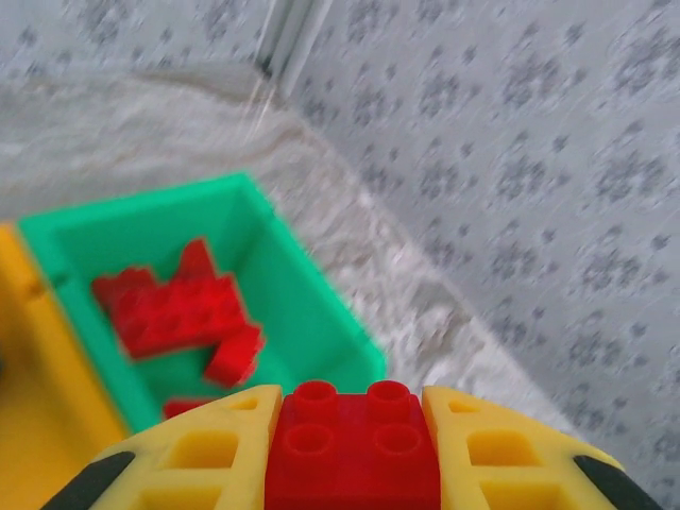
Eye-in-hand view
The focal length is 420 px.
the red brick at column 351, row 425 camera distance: 7.7 centimeters
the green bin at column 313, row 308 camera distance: 24.0 centimeters
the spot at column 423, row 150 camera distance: 44.9 centimeters
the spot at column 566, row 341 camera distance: 42.4 centimeters
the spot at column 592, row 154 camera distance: 34.9 centimeters
